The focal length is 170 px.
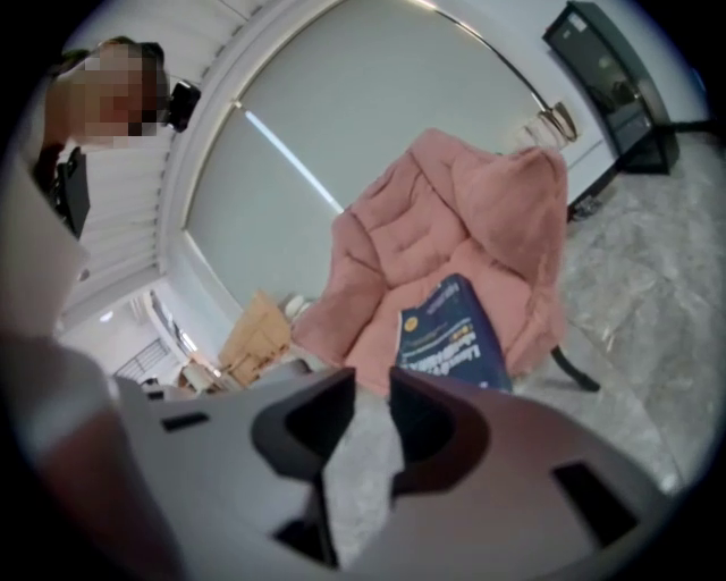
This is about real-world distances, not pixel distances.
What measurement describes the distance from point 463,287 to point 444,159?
1.359 feet

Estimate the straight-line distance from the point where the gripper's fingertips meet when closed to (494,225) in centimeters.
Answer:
24.1

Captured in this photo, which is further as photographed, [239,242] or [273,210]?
[239,242]

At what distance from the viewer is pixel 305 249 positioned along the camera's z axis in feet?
4.267

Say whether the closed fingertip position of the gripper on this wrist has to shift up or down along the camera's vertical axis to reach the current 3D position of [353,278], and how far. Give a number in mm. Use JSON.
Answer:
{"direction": "up", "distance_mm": 80}

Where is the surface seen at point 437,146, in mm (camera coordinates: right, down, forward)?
(229, -455, 442)

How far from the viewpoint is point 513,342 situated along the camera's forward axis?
166 mm

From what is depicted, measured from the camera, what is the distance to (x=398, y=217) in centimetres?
65.9

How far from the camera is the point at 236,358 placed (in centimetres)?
175.8

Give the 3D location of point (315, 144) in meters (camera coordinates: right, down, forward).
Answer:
(-0.352, -0.984, 0.959)

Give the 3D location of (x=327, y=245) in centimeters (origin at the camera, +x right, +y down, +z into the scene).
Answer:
(-29.8, -31.1, 125.5)

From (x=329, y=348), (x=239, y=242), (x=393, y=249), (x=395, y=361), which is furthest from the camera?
(x=239, y=242)

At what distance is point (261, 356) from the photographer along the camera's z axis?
1564mm

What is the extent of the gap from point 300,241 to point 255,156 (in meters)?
0.838

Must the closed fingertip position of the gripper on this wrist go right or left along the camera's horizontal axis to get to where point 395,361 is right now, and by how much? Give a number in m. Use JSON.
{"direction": "right", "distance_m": 0.063}

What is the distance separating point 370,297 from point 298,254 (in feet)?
3.370

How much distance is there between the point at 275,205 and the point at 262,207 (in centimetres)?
13.8

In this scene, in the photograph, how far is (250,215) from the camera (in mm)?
1278

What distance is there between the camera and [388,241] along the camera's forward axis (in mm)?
667

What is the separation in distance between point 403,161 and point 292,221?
96.7 cm

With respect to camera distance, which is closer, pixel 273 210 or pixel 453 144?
pixel 453 144

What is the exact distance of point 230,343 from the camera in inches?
67.31

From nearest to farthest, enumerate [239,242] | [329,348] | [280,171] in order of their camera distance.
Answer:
1. [329,348]
2. [280,171]
3. [239,242]

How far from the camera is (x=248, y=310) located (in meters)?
1.410

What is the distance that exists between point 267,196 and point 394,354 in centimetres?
148.8

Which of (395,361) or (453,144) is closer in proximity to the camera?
(395,361)

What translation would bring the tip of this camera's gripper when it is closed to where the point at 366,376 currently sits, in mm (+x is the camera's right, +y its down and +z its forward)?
(7, 132, 224)
